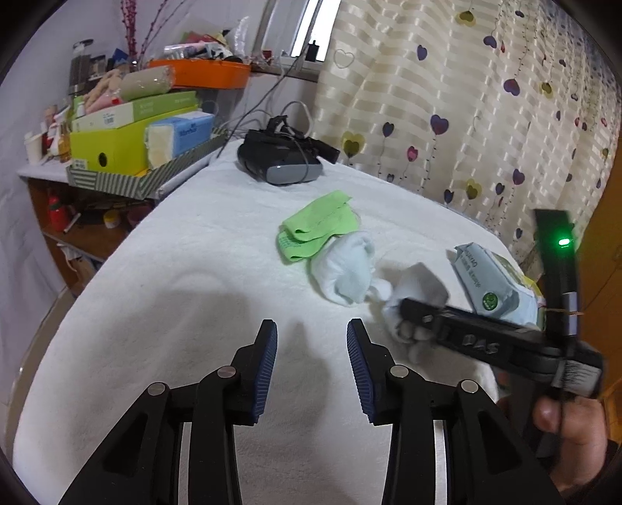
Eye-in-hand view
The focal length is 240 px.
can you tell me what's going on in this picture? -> a two-jawed gripper faces a bed or table covered in white cloth, with crumpled green and white cloths, a pack of wipes and a dark headset on it, while a hand on the right holds another black gripper device near a heart-patterned curtain.
Which is more close to camera, the spot at pixel <331, 272> or the spot at pixel <396, 107>? -> The spot at pixel <331, 272>.
I need to know which is nearer the camera, the spot at pixel <181, 417> or the spot at pixel <347, 220>. -> The spot at pixel <181, 417>.
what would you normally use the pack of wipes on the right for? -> wiping and cleaning things
camera to the point near <128, 147> distance pls
A rough figure will do. -> 263 millimetres.
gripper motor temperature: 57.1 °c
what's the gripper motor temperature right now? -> the gripper motor is at 57.1 °c.
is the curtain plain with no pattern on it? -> no, the curtain has hearts and stripes on it.
Camera-to-spot at pixel <495, 298> range? A rough figure will do. -> 236 millimetres.
